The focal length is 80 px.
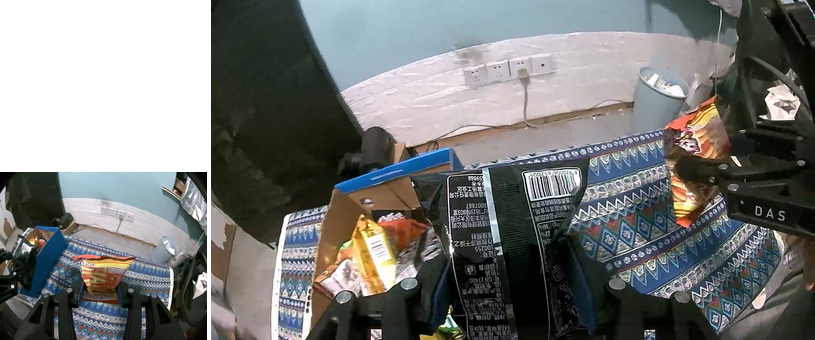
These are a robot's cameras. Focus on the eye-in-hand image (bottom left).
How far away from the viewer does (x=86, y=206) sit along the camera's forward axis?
75.1 centimetres

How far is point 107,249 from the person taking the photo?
369 mm

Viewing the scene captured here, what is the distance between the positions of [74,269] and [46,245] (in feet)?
0.508

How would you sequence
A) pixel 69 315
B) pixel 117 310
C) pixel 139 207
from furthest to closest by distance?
pixel 139 207
pixel 117 310
pixel 69 315

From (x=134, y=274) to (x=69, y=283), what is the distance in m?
0.283

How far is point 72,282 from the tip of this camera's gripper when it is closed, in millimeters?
221

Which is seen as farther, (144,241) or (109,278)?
(144,241)

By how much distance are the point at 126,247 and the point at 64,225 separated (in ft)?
2.492

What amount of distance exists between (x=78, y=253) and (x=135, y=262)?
267 millimetres

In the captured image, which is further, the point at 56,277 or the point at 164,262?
the point at 164,262

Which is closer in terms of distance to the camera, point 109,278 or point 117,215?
point 109,278

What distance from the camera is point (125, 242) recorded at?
90.8 cm

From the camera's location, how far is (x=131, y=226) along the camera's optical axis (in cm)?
79.1

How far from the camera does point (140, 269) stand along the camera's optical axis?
1.097 feet

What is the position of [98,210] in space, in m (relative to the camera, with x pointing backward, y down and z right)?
(-0.759, -0.488, -0.020)

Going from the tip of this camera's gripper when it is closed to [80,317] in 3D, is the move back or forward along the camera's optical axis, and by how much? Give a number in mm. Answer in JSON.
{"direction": "forward", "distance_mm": 96}

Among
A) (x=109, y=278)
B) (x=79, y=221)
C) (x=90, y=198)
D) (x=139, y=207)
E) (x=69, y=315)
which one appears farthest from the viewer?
(x=79, y=221)

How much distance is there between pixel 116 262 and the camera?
86mm

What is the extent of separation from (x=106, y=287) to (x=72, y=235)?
3.230ft

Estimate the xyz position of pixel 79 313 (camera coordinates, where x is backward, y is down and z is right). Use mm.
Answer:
(-235, 217, -79)

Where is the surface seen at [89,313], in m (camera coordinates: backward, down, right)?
(-0.240, 0.218, -0.040)

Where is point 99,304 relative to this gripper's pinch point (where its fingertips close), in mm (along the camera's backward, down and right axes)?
(-138, 151, -5)

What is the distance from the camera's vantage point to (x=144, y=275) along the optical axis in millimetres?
325

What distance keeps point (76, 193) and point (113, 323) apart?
41.63 inches

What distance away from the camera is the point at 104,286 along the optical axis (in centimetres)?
8.6

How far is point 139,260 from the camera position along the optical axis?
0.344m

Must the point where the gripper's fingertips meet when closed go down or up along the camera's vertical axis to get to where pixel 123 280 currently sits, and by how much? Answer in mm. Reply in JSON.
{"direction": "down", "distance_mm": 68}
